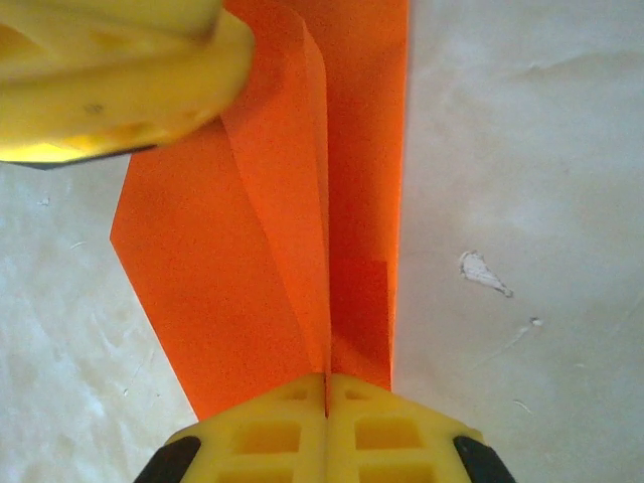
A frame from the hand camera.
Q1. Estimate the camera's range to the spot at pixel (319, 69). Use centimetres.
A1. 10.3 cm

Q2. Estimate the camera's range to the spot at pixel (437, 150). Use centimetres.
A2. 9.4 cm

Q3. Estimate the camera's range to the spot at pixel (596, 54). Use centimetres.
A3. 8.0 cm

